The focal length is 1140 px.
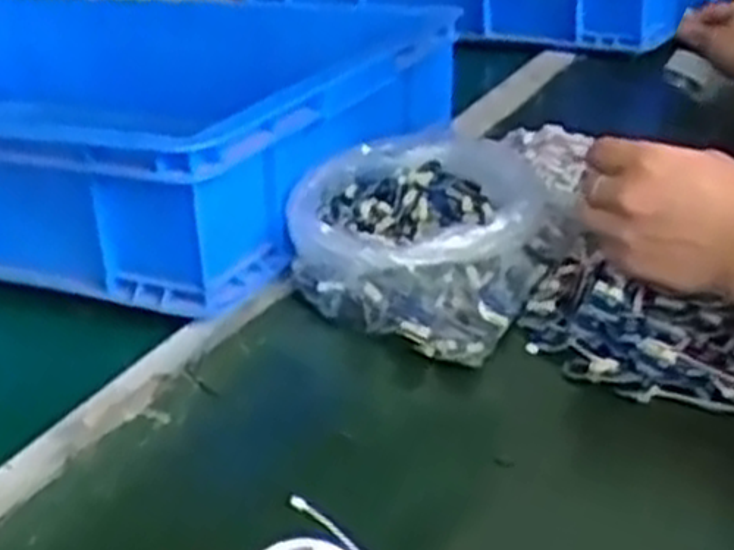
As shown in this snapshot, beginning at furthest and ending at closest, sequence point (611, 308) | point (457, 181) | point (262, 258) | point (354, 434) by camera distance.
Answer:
point (457, 181) → point (262, 258) → point (611, 308) → point (354, 434)

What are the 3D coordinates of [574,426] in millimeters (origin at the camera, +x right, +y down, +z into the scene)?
(111, 81, 610)

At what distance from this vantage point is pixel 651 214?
644mm

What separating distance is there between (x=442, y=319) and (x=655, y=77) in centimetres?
60.2

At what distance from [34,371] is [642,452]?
0.452m

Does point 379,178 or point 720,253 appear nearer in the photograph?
point 720,253

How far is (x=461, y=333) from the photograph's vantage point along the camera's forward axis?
67.3cm

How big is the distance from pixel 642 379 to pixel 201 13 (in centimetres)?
61.2

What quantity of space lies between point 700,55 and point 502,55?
379 millimetres

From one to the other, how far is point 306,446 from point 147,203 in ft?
0.630

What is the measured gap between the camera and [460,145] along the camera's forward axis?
89.4cm

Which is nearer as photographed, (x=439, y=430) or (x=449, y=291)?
(x=439, y=430)

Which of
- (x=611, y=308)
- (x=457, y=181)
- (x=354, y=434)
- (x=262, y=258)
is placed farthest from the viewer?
(x=457, y=181)

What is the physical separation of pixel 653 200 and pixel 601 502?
181 mm

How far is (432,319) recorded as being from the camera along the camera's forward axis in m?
0.682

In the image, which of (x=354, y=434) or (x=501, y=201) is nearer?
(x=354, y=434)

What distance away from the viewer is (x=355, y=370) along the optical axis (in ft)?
2.285

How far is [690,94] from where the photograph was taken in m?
1.144

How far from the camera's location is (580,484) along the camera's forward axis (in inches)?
22.48

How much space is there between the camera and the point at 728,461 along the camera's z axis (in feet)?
1.822

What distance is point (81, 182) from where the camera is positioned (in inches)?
28.36

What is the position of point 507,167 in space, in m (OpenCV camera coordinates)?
(0.107, -0.082, 0.867)

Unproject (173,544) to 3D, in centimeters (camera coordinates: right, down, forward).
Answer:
(-8.9, 12.4, 52.2)
